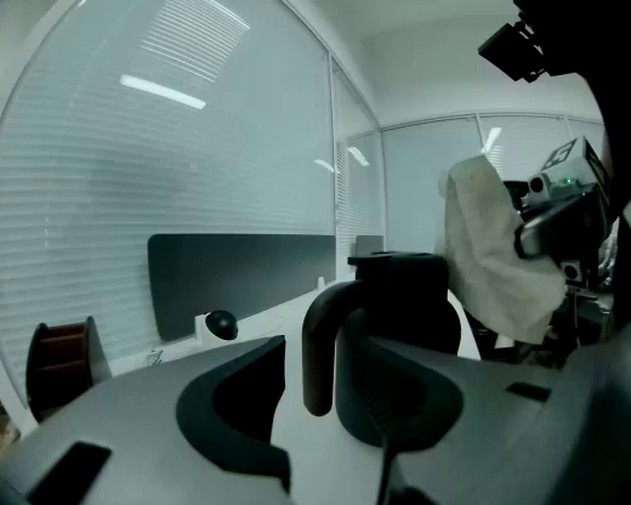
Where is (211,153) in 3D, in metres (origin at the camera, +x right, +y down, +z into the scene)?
(-0.298, -0.280, 0.446)

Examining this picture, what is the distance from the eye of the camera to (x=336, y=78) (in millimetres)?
1002

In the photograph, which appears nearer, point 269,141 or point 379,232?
point 269,141

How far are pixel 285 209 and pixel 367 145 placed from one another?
3.990 ft

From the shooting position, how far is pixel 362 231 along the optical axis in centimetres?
132.6

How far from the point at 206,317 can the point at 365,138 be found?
5.611 ft

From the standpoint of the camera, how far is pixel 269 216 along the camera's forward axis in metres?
0.641

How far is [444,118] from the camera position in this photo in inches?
56.57

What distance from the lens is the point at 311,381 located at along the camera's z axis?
99mm

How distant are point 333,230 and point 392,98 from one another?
6.440 ft

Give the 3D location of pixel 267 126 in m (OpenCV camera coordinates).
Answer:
(-0.182, -0.469, 0.594)

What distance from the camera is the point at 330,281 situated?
0.940 meters

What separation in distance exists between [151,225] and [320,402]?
47.7 centimetres

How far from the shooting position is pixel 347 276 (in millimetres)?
1071

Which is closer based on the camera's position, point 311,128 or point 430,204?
point 311,128

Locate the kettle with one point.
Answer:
(405,312)

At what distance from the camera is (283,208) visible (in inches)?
27.23

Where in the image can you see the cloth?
(495,255)

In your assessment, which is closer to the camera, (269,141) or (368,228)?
(269,141)
